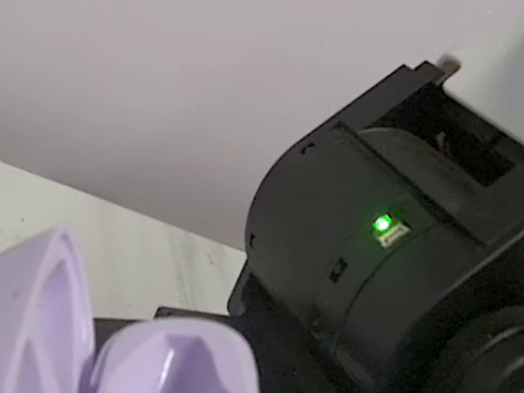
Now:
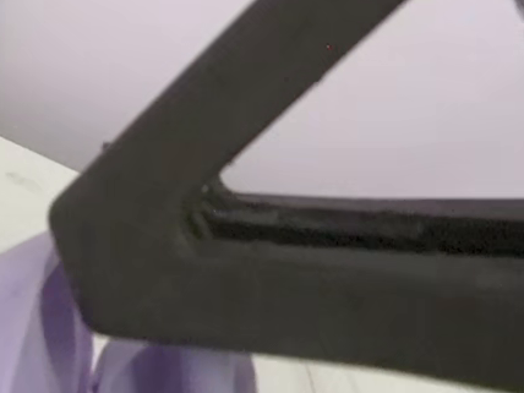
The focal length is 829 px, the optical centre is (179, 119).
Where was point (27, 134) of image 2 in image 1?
out of view
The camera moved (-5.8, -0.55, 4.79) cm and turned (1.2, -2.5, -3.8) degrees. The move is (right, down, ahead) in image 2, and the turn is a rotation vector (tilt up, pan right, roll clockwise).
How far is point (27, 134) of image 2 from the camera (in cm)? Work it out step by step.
Same point in image 1: out of view, so can't triangulate
Estimated depth ~ 83.7 cm
